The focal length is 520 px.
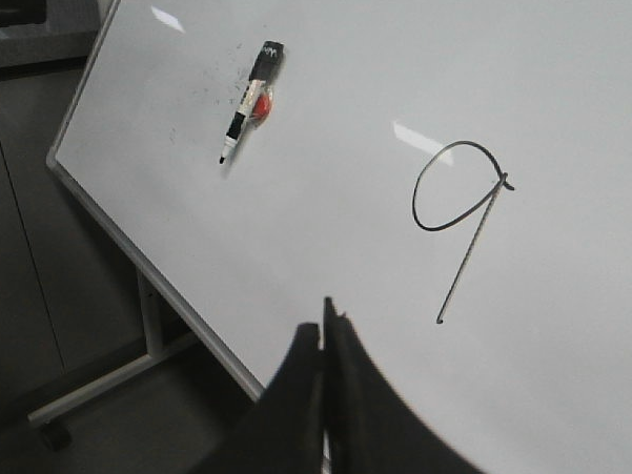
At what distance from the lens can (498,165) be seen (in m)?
0.40

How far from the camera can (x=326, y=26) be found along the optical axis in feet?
1.70

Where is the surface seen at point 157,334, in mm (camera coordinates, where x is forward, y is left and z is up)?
(1278, 387, -238)

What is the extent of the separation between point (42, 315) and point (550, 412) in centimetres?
102.4

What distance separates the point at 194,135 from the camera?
0.62 metres

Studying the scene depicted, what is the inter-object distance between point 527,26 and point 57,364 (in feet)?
3.82

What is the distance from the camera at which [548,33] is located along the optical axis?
0.39m

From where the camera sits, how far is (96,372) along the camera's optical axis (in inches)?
49.96

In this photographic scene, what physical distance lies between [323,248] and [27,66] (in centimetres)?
64.1

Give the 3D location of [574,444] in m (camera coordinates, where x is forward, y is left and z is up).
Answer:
(0.346, -0.169, -0.135)

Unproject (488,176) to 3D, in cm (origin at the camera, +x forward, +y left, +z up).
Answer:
(40.3, -13.4, 4.8)

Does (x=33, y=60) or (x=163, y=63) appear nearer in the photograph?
(x=163, y=63)

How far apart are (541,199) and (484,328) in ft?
0.34

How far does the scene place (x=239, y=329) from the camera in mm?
541

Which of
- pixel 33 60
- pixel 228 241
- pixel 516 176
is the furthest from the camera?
pixel 33 60

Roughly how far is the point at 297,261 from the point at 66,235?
0.69m

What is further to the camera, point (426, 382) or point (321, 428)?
point (426, 382)

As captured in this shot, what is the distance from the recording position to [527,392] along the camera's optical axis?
368 millimetres

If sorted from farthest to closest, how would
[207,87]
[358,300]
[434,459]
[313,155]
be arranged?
[207,87]
[313,155]
[358,300]
[434,459]

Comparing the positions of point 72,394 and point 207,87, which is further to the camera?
point 72,394

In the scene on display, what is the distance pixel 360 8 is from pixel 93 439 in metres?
1.15

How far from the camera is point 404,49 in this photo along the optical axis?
46.2cm

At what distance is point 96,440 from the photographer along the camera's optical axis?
4.038ft
